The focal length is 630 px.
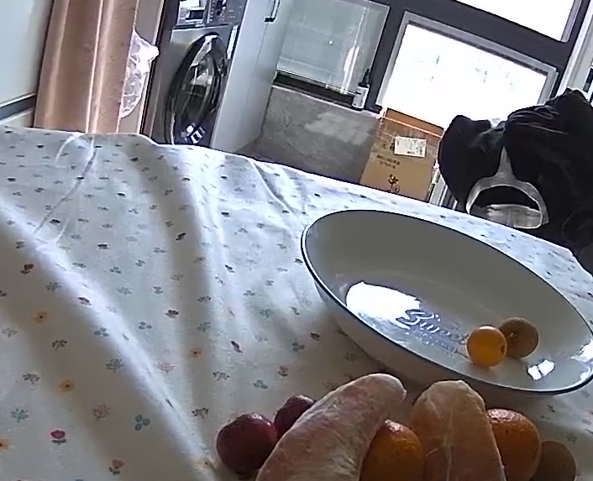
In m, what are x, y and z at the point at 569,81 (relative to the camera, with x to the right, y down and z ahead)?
(1.212, -0.760, 2.572)

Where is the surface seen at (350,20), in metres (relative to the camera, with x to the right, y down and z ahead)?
(0.260, -1.068, 2.877)

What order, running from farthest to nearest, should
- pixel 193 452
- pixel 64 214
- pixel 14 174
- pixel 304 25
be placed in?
pixel 304 25 → pixel 14 174 → pixel 64 214 → pixel 193 452

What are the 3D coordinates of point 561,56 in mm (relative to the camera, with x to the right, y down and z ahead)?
(1204, -889, 2621)

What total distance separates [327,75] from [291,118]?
0.280 metres

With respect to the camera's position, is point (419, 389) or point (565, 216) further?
point (565, 216)

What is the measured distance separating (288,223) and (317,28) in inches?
103.50

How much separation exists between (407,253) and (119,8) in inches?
42.12

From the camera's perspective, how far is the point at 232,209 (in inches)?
19.47

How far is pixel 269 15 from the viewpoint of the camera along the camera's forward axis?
8.181 ft

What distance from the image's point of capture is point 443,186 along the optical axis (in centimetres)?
142.3

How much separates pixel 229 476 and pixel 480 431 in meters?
0.111

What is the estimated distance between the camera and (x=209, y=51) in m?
1.975

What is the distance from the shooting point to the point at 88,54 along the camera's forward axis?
121.8cm

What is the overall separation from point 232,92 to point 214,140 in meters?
0.202

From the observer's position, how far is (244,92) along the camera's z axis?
2.560m

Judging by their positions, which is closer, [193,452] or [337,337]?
[193,452]

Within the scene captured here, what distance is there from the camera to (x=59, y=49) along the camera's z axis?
1.180 m

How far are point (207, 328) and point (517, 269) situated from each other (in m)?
0.250

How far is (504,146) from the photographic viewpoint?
4.310 feet

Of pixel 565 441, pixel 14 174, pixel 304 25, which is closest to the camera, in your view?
pixel 565 441

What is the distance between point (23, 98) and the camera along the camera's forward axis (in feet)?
3.807

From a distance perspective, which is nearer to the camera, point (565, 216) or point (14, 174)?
point (14, 174)
